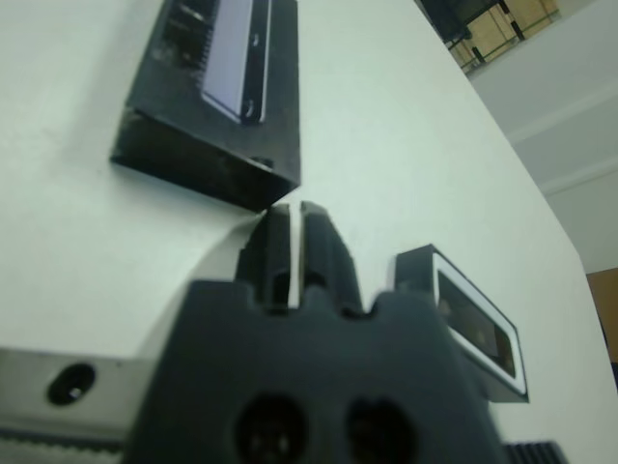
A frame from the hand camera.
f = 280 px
Check whether the distance from the camera to the surface at (553, 137) exceeds 100 centimetres. Write 1 for yes and 0 for no.

1

What is the distance between the camera and the surface at (406, 129)? Answer in cm. A rough figure will do.

Its depth is about 23 centimetres.

Tell me the distance from the camera to the surface at (463, 229). Answer in cm. A rough figure will do.

It's 24 centimetres away.

Give me the depth of the surface at (474, 294). Answer in cm. A rough figure will do.

Around 17 centimetres.

Estimate depth: the surface at (386, 43). Answer in cm. A rough figure will do.

27 centimetres, roughly.

Range to the surface at (526, 128)? Answer in cm. A rough figure will do.

That's 231 centimetres.

how far is it the surface at (463, 229) to the surface at (526, 128)
Answer in cm. A rough figure will do.

Roughly 286 centimetres in a straight line.

Let me know the depth of the surface at (593, 261). Answer in cm. A rough figure will do.

Close to 192 centimetres.

